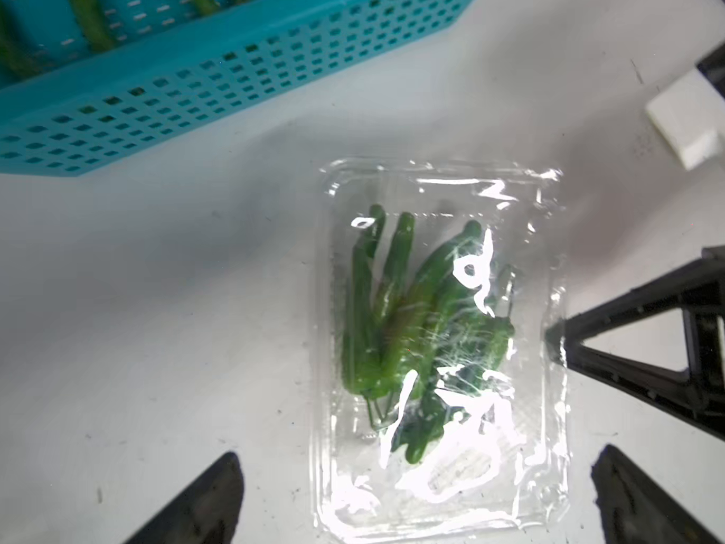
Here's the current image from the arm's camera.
Suppose a hand presses on the camera-view left side of the pepper at [11, 56] and shoves it sideways; will the pepper at [11, 56] go toward the gripper or away from the gripper?
Toward the gripper.
Would a small move of the gripper to the camera's right take it farther from the pepper at [11, 56]?
Yes.
